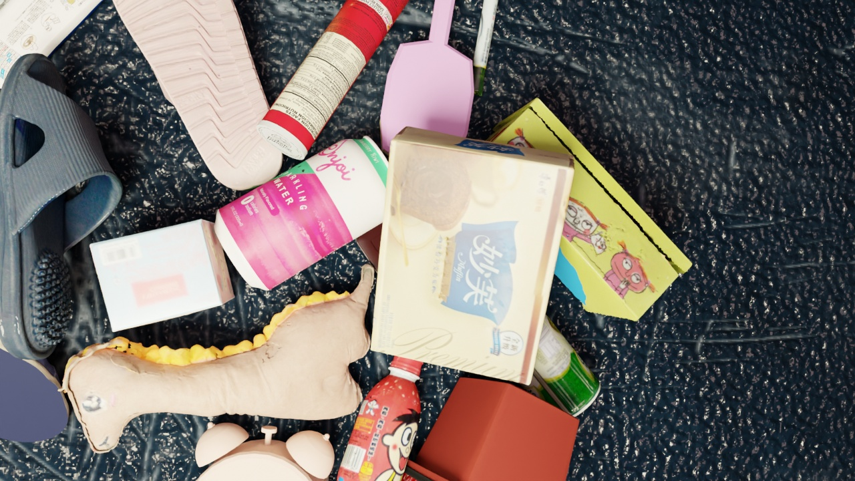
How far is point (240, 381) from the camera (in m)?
0.531
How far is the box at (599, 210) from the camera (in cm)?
61.5
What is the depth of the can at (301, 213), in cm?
58.5
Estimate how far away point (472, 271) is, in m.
0.523
